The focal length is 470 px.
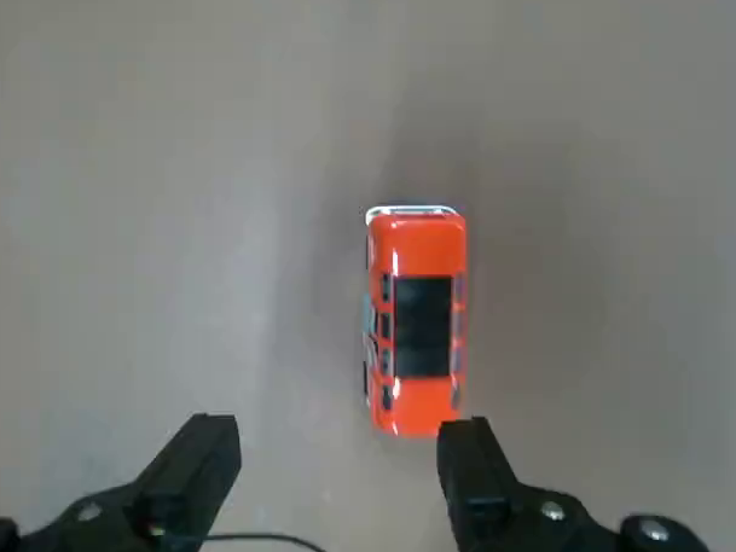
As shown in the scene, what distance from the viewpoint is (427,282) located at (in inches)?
9.04

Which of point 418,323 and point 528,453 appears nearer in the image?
point 418,323

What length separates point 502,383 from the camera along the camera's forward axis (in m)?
0.288

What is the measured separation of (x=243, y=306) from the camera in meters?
0.275

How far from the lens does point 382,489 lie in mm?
292

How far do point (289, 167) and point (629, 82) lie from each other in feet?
0.668

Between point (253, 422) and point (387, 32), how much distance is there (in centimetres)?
24.1

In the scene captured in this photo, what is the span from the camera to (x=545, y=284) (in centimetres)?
28.2

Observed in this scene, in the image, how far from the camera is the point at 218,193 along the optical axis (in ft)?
0.877

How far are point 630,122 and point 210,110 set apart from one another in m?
0.243

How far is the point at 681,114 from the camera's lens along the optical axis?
27.3 cm

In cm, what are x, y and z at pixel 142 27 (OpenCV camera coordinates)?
(-12.3, -13.6, 25.5)

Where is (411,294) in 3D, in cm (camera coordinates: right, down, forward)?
(2.1, 0.9, 23.0)

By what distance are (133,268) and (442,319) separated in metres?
0.178

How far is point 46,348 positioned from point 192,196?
0.125 metres

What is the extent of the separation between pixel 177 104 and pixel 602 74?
0.799ft

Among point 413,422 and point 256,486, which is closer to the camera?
point 413,422

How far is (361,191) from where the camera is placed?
0.888 ft

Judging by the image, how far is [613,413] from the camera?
293 mm

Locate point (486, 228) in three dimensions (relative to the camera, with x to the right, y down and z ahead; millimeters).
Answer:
(70, -28, 276)
